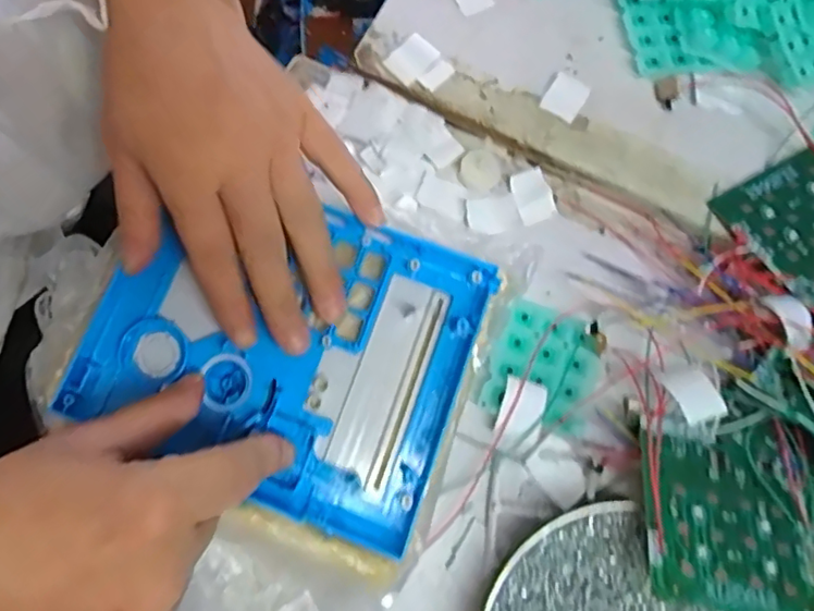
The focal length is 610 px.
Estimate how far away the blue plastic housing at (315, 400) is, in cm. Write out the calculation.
Endpoints: (100, 294), (451, 423)
Physical size ≈ 17.2 cm
Size in pixels = sqrt((451 - 100)^2 + (423 - 294)^2) = 374 px
Distance = focal length * physical size / size in pixels = 610 * 17.2 / 374 = 28.1 cm
